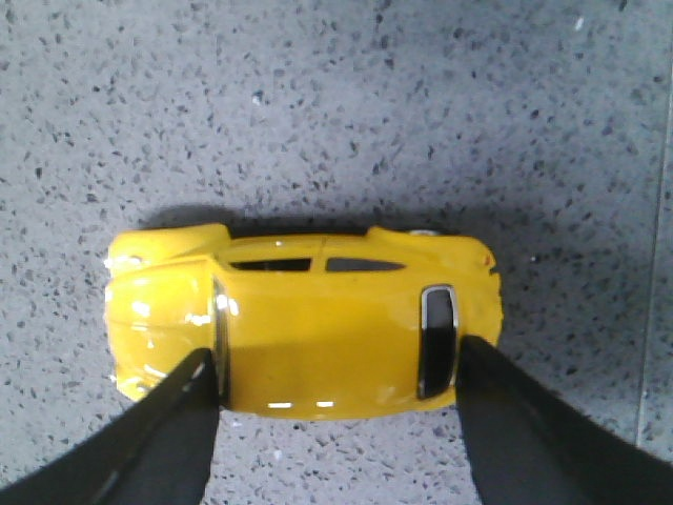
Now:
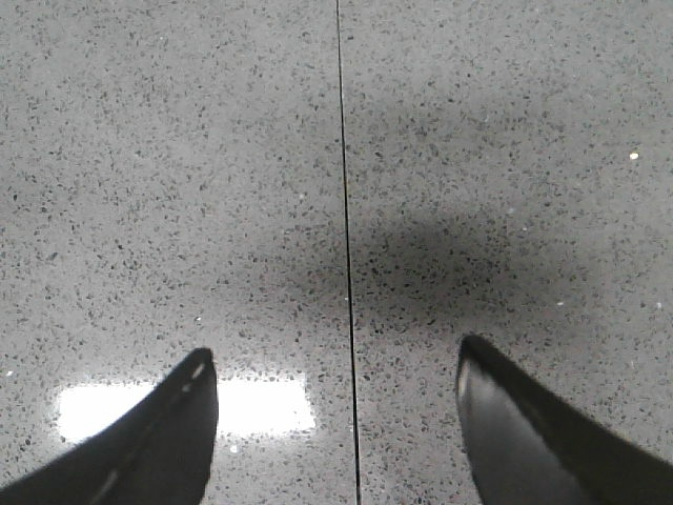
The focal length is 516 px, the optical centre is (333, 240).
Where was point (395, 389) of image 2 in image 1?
out of view
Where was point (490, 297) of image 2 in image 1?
out of view
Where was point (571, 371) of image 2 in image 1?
out of view
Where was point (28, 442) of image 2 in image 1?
out of view
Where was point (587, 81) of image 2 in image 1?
out of view
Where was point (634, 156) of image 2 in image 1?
out of view
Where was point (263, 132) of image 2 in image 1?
[507, 56]
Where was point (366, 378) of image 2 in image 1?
out of view
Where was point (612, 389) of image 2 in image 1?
out of view
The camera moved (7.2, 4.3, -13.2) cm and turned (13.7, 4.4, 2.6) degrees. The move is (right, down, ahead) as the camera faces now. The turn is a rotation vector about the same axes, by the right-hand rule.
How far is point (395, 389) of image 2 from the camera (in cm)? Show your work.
Same point in image 1: out of view, so can't triangulate
Estimated depth ≈ 27.0 cm
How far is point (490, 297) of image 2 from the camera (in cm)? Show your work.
Same point in image 1: out of view, so can't triangulate
Estimated depth ≈ 27.6 cm
